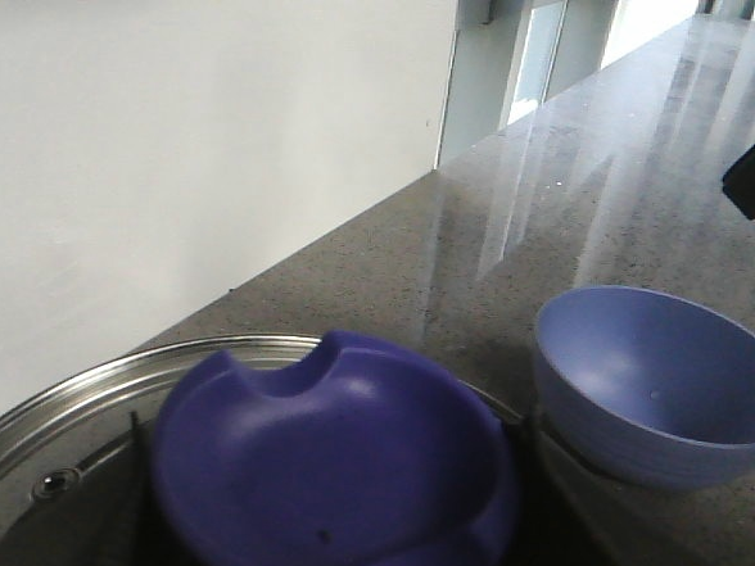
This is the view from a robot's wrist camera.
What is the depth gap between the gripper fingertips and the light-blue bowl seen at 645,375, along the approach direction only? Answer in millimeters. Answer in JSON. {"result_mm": 274}
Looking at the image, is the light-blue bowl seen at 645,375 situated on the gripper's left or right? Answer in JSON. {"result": "right"}
